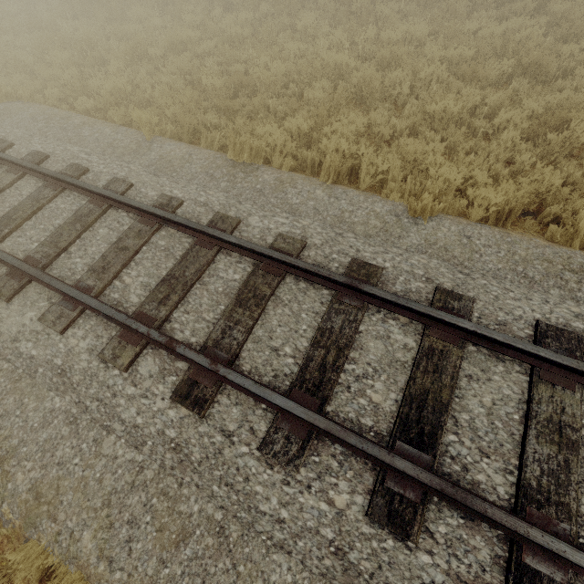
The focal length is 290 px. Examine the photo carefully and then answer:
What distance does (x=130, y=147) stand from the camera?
580cm

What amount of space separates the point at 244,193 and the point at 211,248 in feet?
4.49

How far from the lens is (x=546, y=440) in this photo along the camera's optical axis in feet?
8.66

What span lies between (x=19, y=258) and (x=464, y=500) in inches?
237

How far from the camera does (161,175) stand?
519 centimetres

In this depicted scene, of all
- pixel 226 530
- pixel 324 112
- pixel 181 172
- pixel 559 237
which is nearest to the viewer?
pixel 226 530

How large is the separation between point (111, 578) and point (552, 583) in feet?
11.7

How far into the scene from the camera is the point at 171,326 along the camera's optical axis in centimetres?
356

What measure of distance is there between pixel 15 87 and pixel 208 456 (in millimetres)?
11276

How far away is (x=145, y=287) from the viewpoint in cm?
388

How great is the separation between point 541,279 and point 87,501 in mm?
5654

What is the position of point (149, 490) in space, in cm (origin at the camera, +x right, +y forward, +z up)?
(-139, 284, -193)

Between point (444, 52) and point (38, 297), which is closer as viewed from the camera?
point (38, 297)

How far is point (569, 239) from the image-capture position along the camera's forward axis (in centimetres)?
418

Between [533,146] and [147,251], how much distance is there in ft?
24.1

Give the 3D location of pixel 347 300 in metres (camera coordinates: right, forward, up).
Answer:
(0.66, 3.49, -0.10)

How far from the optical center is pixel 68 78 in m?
7.75

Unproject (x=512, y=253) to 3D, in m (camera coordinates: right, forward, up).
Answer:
(2.95, 3.91, 0.52)

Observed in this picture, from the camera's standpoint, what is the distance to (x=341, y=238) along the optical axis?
4.10 m

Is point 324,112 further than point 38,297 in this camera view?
Yes

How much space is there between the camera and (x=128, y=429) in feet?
10.1

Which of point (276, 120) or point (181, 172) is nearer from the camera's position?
point (181, 172)

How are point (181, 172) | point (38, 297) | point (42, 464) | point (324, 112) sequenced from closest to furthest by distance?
point (42, 464)
point (38, 297)
point (181, 172)
point (324, 112)
